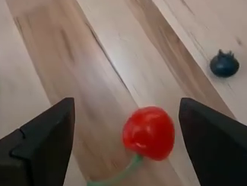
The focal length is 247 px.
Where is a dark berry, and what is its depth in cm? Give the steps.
Pixel: (223, 64)
Endpoints: (214, 74), (233, 55)
Size in the image = sqrt((233 - 214)^2 + (74 - 55)^2) = 27 px
Actual size ≈ 1.5 cm
Distance from the camera = focal length * actual size / size in the image = 247 * 1.5 / 27 = 13.7 cm
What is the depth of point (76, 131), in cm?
13.8
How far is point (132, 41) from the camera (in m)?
0.155
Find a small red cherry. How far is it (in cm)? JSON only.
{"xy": [147, 133], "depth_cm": 11.8}
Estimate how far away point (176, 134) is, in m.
0.135
